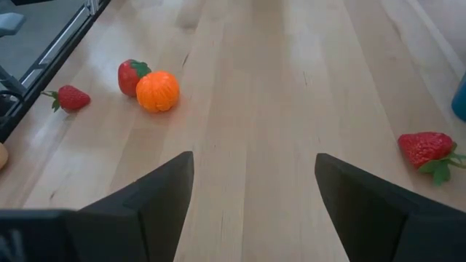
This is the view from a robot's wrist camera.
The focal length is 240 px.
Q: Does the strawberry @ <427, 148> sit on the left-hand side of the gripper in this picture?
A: no
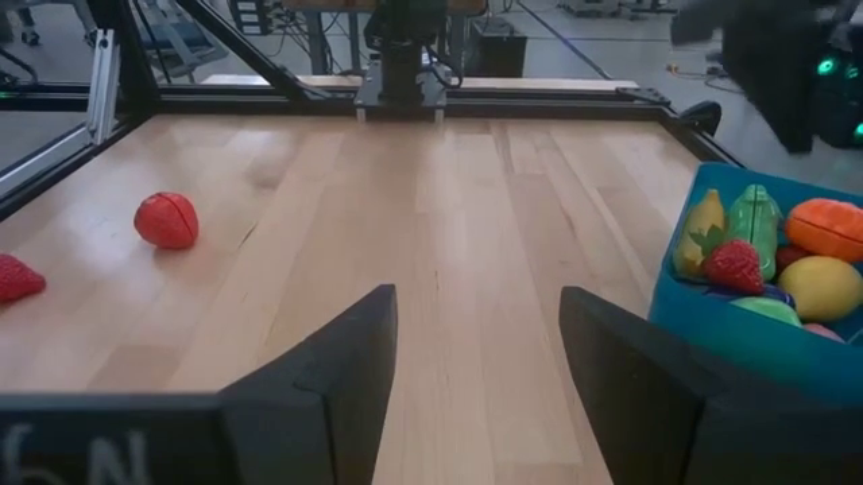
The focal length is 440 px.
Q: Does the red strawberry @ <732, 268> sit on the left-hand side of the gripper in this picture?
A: no
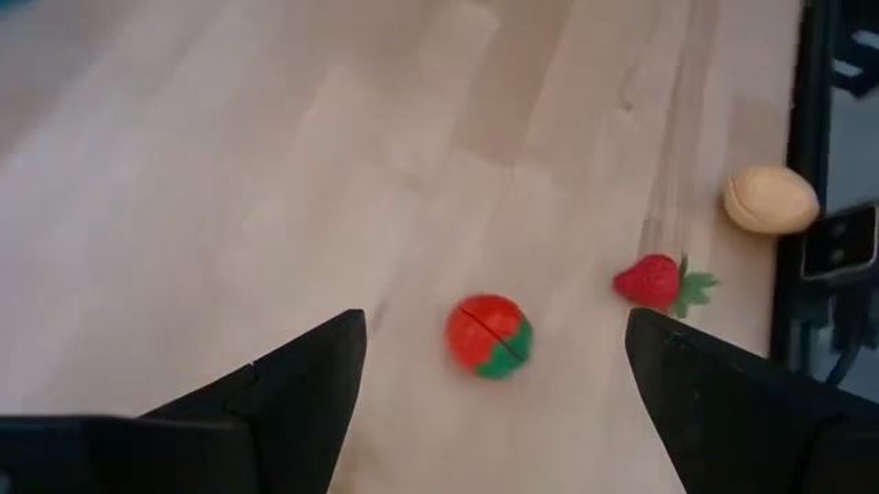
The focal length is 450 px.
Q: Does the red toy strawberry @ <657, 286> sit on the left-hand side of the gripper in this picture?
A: no
